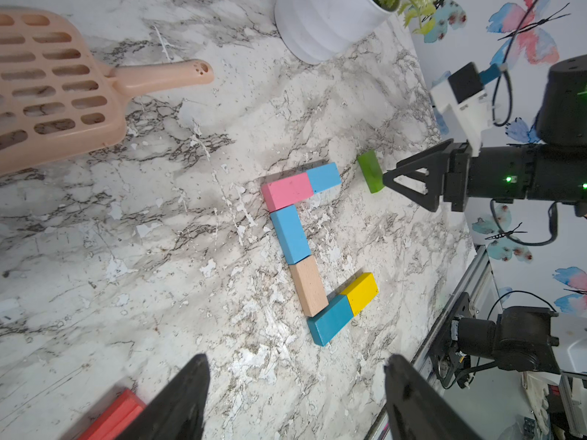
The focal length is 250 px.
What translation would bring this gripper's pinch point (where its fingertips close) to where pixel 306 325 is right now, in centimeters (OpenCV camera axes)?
(1.5, 6.4, 19.2)

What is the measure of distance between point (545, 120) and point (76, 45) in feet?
1.265

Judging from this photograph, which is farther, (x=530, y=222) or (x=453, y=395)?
(x=530, y=222)

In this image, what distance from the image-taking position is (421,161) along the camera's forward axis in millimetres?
287

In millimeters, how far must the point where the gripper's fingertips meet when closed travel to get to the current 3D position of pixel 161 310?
156

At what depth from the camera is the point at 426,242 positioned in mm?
484

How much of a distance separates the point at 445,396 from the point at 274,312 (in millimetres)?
398

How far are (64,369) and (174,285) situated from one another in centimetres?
8.1

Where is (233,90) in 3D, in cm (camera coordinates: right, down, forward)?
(-6.7, -13.5, 27.8)

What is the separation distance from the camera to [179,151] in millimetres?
233

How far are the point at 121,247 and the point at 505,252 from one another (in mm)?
851

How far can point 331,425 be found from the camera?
0.286 metres

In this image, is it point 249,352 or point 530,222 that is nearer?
point 249,352

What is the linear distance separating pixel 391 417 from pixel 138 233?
20.7 cm

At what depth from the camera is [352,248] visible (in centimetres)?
35.4

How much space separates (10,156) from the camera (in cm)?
15.4

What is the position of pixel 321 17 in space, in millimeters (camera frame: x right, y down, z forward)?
(32, -214, 281)

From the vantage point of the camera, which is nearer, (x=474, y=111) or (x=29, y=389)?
(x=29, y=389)

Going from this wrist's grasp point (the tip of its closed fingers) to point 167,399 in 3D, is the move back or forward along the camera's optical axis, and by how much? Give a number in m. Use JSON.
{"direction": "back", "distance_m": 0.025}

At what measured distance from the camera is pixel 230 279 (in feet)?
0.794

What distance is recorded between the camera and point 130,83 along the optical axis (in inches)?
8.28

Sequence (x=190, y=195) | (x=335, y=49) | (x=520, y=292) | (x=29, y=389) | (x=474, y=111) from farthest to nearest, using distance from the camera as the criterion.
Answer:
(x=520, y=292), (x=335, y=49), (x=474, y=111), (x=190, y=195), (x=29, y=389)

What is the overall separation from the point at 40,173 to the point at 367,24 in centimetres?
33.4

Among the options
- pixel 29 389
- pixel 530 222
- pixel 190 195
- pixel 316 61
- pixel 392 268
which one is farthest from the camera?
pixel 530 222

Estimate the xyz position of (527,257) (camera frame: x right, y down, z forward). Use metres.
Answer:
(0.604, 0.092, 0.627)

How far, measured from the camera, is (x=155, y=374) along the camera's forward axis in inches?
7.68

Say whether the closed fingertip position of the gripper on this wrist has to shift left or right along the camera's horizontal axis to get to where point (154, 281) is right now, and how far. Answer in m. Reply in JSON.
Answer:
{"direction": "left", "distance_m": 0.116}
